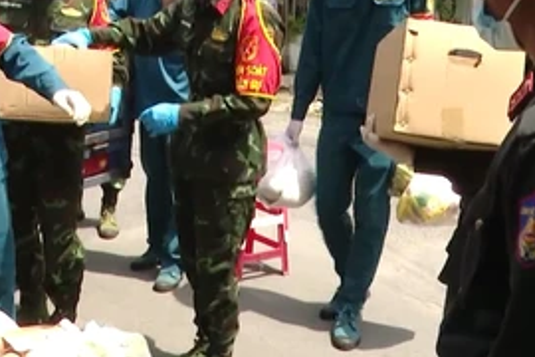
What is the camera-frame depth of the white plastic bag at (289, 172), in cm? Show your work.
Opposite edges: (284, 137), (284, 207)
Actual size across the line of sight ≈ 31.5 cm
Apparent size = 207 - 137 = 70 px
Focal length ≈ 850 px
Depth = focal length * actual size / apparent size = 850 * 31.5 / 70 = 382.5 cm
